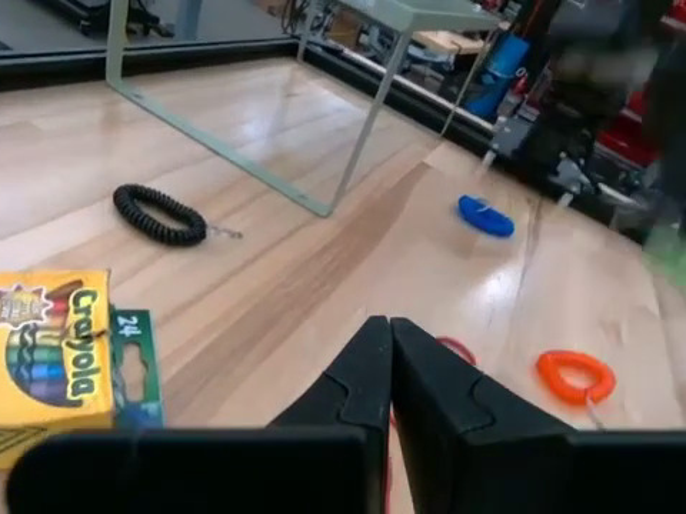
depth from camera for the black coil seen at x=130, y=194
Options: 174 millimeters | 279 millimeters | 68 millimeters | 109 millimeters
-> 279 millimeters
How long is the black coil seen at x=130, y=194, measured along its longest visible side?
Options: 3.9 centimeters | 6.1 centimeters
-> 6.1 centimeters
